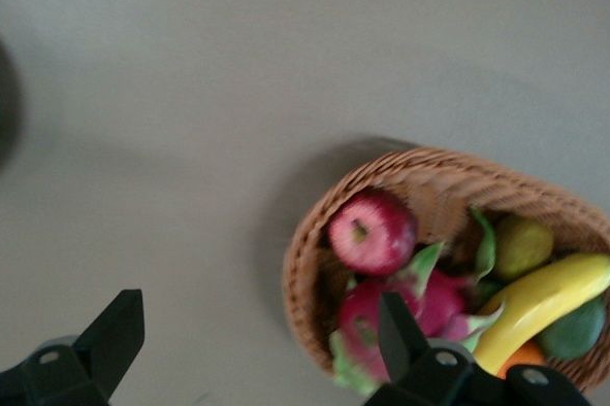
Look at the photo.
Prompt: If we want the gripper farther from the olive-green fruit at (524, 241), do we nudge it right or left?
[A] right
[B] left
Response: [B] left

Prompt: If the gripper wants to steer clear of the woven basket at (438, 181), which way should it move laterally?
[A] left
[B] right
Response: [A] left

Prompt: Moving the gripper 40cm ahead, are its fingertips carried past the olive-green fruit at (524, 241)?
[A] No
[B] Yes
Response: [B] Yes

